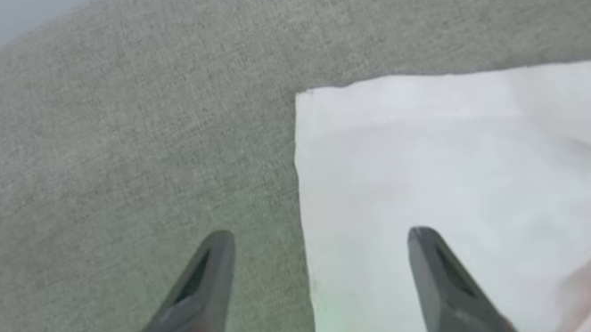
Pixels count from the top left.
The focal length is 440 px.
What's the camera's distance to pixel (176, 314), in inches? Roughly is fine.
About 3 inches.
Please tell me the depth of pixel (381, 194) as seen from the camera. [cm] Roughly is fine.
The camera is 17 centimeters from pixel (381, 194).
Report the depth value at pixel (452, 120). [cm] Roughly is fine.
About 17 centimeters from the camera.
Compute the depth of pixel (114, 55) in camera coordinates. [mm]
206 millimeters, roughly.
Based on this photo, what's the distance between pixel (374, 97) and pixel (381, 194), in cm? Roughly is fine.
Roughly 4 centimeters in a straight line.
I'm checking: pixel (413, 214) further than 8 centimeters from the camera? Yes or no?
yes
